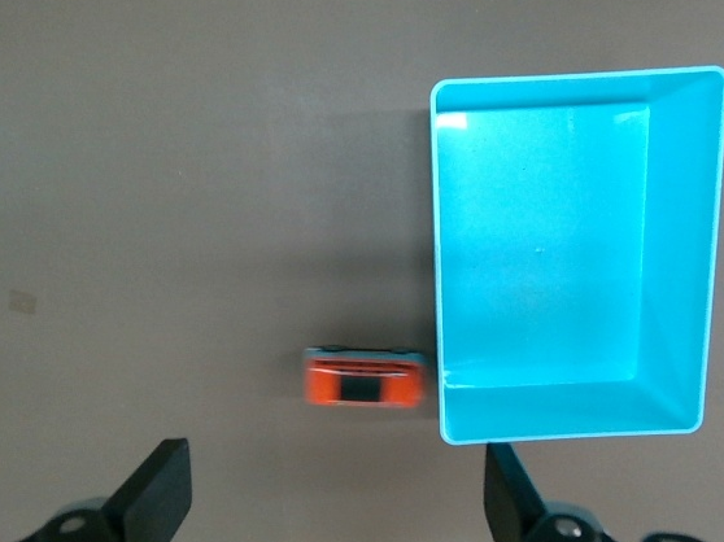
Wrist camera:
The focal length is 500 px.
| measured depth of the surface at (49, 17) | 19.8 inches |
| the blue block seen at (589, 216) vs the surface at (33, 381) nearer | not found |
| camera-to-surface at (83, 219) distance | 21.0 inches |
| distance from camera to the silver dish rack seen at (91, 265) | silver dish rack not found |
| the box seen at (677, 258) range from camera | 18.2 inches |
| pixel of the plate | plate not found |
